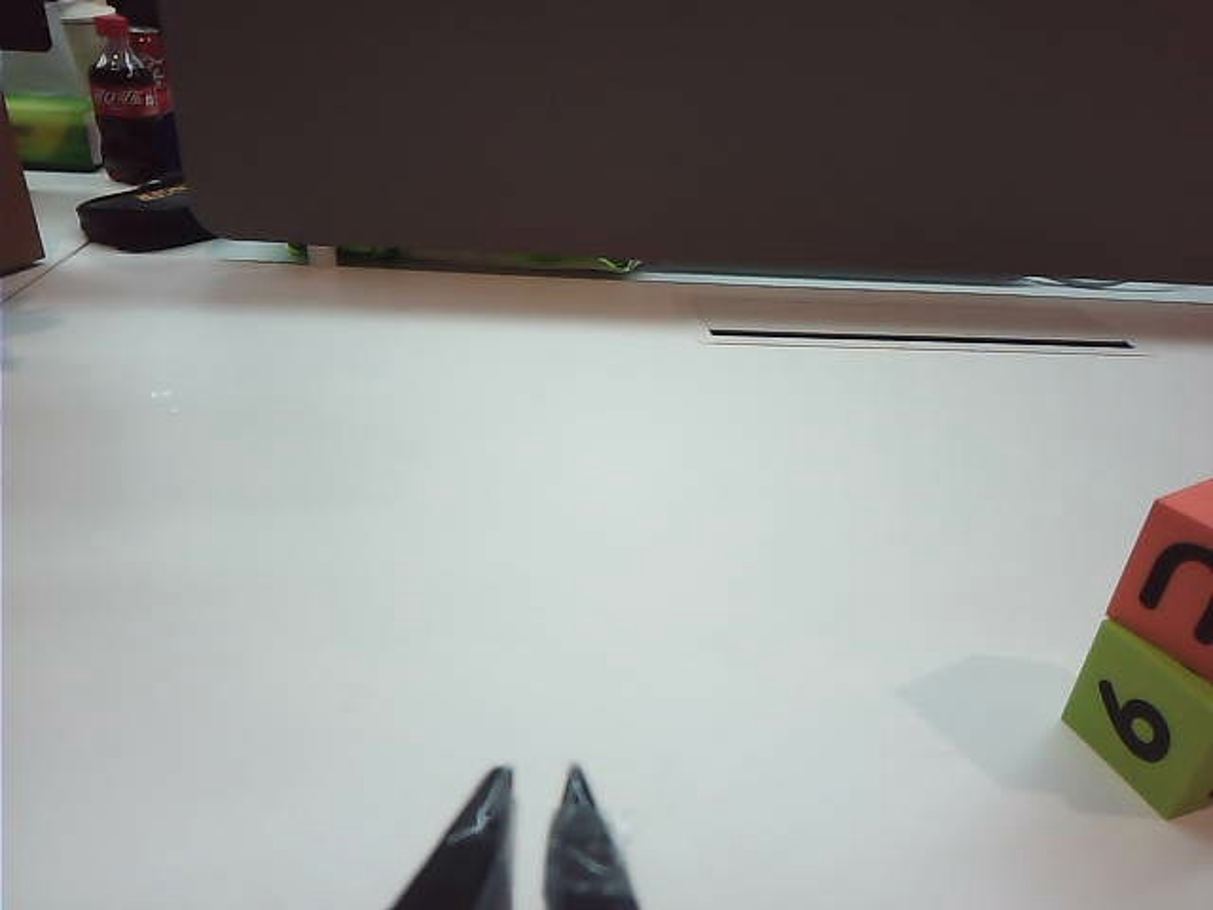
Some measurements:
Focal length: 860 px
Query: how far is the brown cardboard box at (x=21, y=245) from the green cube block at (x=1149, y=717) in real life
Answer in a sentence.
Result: Taking depth into account, the green cube block at (x=1149, y=717) and the brown cardboard box at (x=21, y=245) are 78 centimetres apart.
